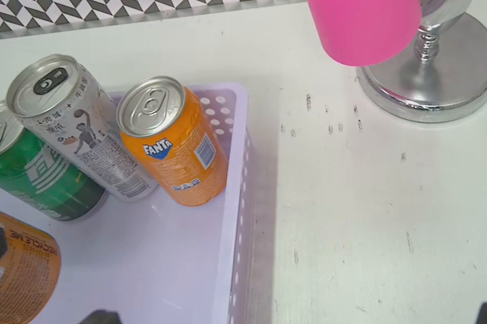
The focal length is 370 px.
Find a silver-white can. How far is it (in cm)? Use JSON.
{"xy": [59, 102], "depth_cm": 25.9}
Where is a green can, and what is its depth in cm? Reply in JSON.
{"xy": [12, 159], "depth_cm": 28.2}
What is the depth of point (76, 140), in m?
0.28
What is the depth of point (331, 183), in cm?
35.4
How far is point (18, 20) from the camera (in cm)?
55.4
